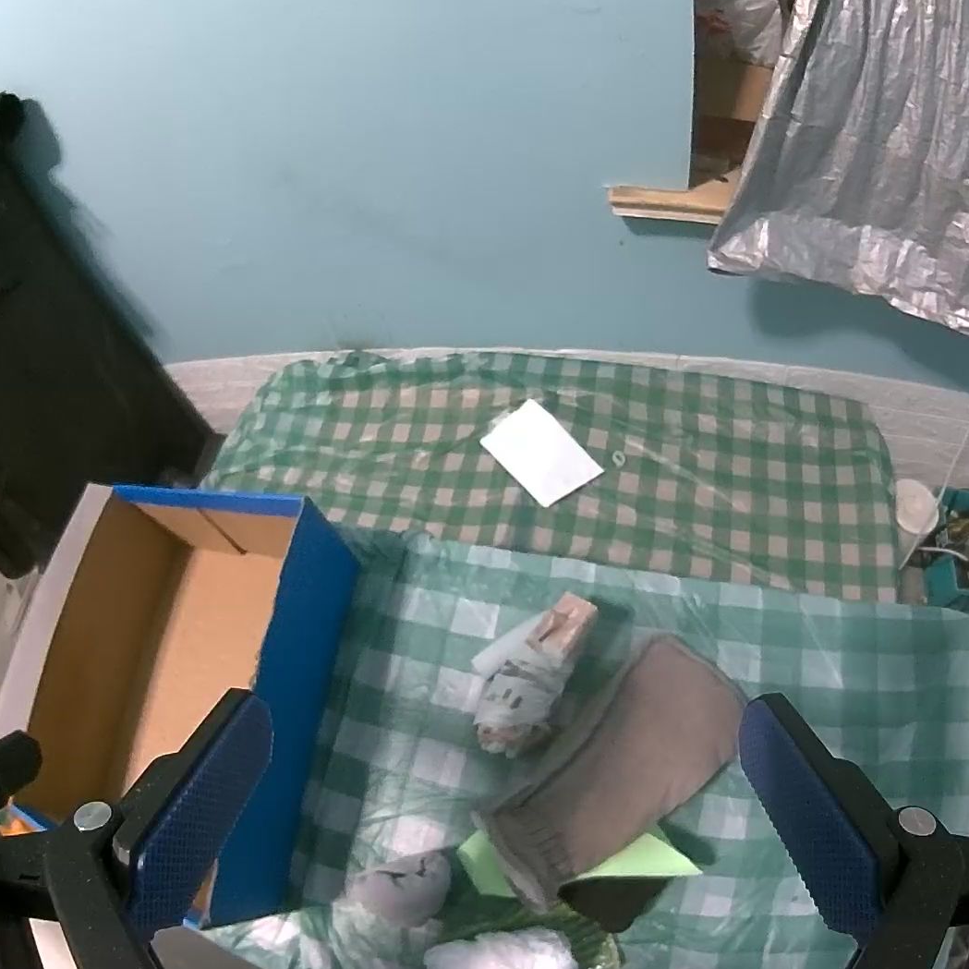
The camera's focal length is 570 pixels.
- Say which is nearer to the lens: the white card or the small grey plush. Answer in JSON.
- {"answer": "small grey plush"}
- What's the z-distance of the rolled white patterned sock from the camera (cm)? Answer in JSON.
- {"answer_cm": 35.7}
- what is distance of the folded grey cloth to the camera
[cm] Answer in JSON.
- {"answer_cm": 32.8}
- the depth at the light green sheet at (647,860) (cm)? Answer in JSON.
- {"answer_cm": 30.5}
